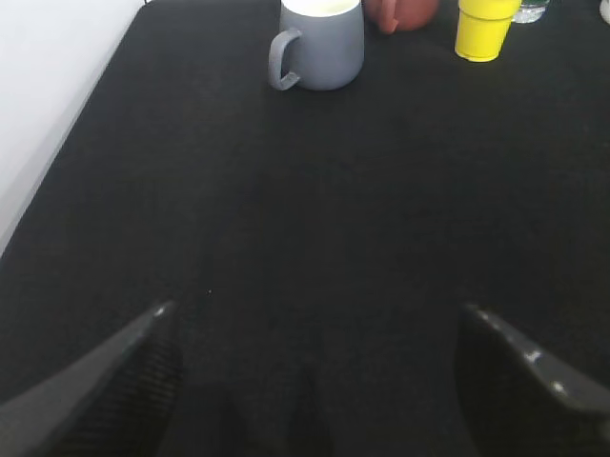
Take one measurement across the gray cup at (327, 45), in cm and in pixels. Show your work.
Physical span ≈ 9.4 cm
Opposite edges: (271, 45), (363, 45)
Apparent span = 363 − 271 = 92 px
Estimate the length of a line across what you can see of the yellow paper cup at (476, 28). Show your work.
Physical span ≈ 4.9 cm
Opposite edges: (458, 27), (506, 31)
Apparent span = √((506 − 458)² + (31 − 27)²) = 48 px
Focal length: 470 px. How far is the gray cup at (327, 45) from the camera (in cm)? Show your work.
Depth = focal length × physical span ÷ apparent span = 470 × 9.4 ÷ 92 = 48.0 cm
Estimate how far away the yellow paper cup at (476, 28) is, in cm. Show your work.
Depth = focal length × physical span ÷ apparent span = 470 × 4.9 ÷ 48 = 48.0 cm
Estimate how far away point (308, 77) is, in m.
0.477
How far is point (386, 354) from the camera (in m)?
0.293
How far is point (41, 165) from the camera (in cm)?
46.6
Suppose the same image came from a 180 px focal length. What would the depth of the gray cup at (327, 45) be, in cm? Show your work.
Depth = focal length × physical span ÷ apparent span = 180 × 9.4 ÷ 92 = 18.4 cm
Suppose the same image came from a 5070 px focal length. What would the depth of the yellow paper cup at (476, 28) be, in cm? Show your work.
Depth = focal length × physical span ÷ apparent span = 5070 × 4.9 ÷ 48 = 517.6 cm
